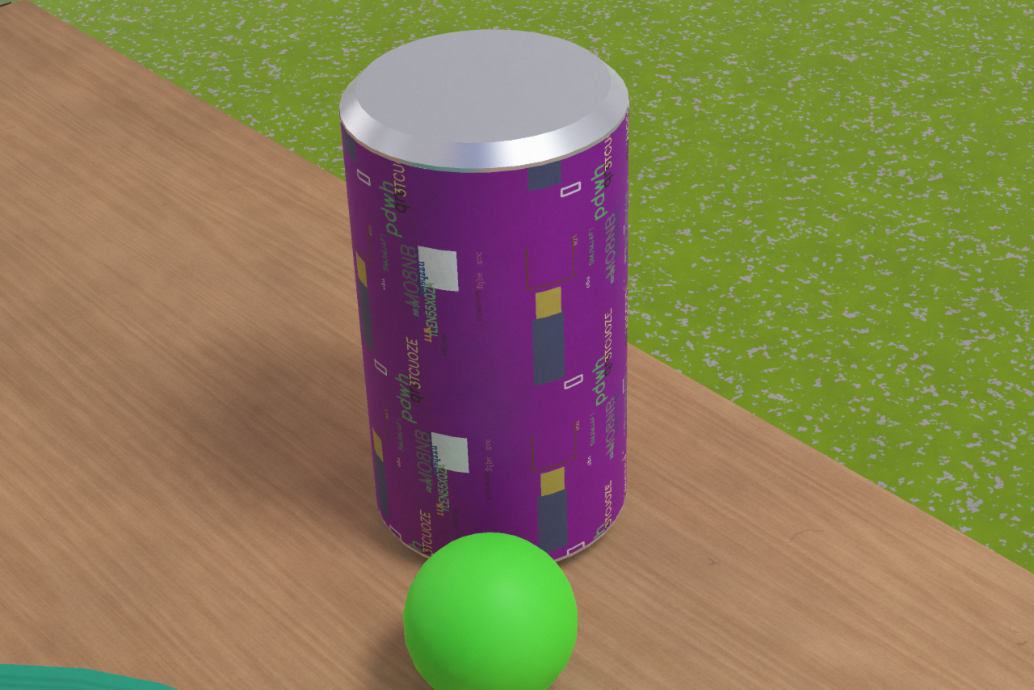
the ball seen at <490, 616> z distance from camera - 38.3 cm
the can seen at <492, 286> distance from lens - 39.2 cm
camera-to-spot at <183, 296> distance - 55.7 cm
